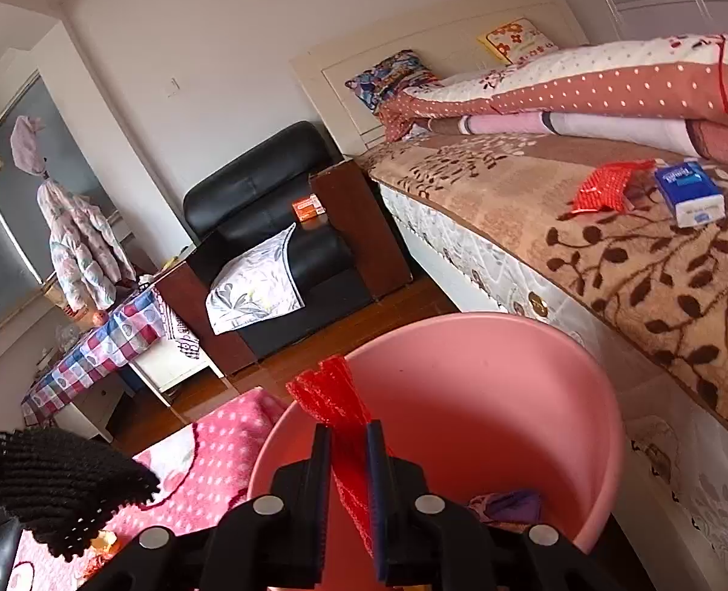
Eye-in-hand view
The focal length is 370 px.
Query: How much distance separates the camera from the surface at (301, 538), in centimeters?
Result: 6.5
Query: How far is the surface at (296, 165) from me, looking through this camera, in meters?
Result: 1.721
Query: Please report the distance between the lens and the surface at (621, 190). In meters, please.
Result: 0.281
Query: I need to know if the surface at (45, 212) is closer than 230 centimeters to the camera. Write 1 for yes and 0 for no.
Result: 1
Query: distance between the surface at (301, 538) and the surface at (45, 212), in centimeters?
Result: 209.9
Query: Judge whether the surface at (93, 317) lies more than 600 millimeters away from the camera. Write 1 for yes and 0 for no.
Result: 1
